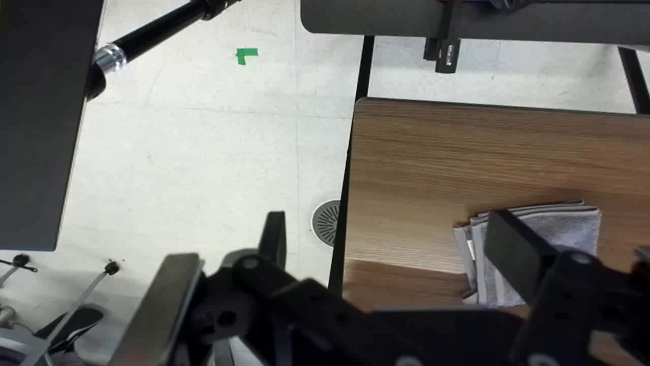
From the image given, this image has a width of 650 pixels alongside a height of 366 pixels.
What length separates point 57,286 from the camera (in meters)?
2.044

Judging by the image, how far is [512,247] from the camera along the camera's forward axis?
0.141 metres

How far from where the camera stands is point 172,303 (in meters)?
0.094

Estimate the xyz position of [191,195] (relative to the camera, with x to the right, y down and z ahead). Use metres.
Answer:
(-0.579, 0.046, 1.593)

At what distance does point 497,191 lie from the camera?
22.04 inches

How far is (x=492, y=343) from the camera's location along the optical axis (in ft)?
0.275

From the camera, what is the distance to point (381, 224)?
0.618 metres

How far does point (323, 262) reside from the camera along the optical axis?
1.628m

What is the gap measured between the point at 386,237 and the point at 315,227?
3.057 feet

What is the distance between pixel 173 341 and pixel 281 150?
1.351 metres

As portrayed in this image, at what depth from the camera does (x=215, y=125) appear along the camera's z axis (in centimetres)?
142.0

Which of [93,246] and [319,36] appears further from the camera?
[93,246]

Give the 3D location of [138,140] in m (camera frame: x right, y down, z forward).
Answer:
(-0.764, -0.181, 1.509)

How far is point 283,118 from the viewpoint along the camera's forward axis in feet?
4.444

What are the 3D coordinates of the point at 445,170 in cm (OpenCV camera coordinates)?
(17.7, -2.1, 55.7)

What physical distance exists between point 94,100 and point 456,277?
1.480 metres

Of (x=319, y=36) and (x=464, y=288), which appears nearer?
(x=464, y=288)

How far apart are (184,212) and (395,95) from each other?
1.038 metres

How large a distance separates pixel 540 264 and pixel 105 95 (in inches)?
65.02

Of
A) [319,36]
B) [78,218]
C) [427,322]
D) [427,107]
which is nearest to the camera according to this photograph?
[427,322]

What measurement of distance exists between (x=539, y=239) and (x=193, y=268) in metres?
0.115

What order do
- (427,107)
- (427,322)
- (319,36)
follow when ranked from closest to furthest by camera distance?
(427,322) → (427,107) → (319,36)

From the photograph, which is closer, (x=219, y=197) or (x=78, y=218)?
(x=219, y=197)
